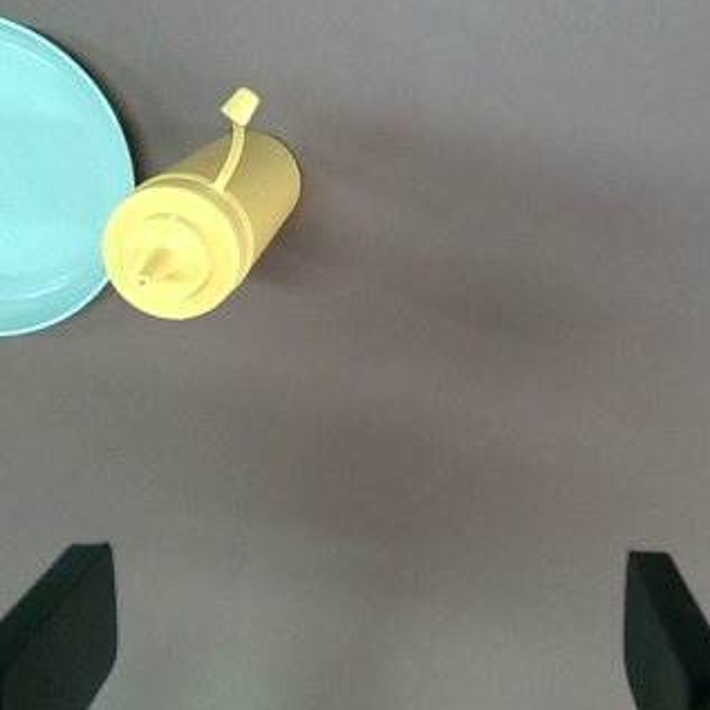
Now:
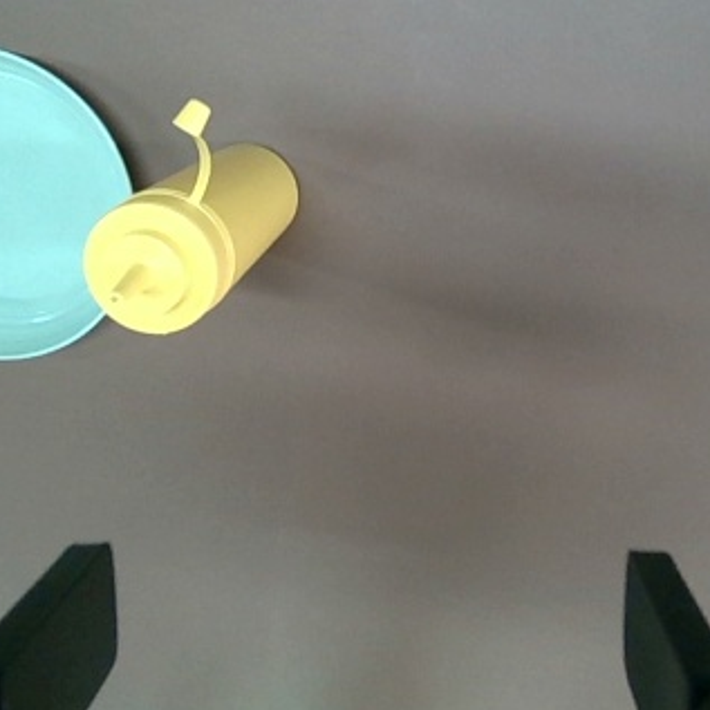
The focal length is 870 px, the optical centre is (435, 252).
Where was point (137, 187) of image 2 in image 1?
[145, 168]
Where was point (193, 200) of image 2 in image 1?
[217, 187]
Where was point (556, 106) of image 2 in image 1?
[562, 113]
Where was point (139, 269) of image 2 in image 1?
[164, 253]
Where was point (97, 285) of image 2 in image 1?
[119, 267]
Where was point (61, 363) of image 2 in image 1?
[45, 343]
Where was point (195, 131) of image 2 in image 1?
[242, 119]
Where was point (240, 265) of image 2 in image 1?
[255, 253]
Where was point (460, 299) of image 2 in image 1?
[454, 296]
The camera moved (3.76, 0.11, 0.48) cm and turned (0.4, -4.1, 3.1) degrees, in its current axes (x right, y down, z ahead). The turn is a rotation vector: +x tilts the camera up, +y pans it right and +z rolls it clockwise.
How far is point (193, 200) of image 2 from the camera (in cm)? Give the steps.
Same point in image 1: (217, 187)
Lens distortion: small
With the camera's turn undone = (217, 187) rotated by (-0.4, 4.1, -3.1) degrees = (279, 204)
Disparity in x = 279 - 193 = 86 px
Pixels from centre = 279 - 435 = -156 px
Depth = (focal length * move right - pixels from centre * move ahead) / disparity = (870 * 3.76 - (-156) * 0.48) / 86 = (3271.2 - (-74.88)) / 86 = 3346.08 / 86 = 38.9 cm
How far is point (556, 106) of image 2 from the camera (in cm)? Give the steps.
Same point in image 1: (562, 113)
Lens distortion: small
With the camera's turn undone = (562, 113) rotated by (-0.4, 4.1, -3.1) degrees = (618, 109)
Disparity in x = 618 - 556 = 62 px
Pixels from centre = 618 - 435 = 183 px
Depth = (focal length * move right - pixels from centre * move ahead) / disparity = (870 * 3.76 - 183 * 0.48) / 62 = (3271.2 - 87.84) / 62 = 3183.36 / 62 = 51.3 cm
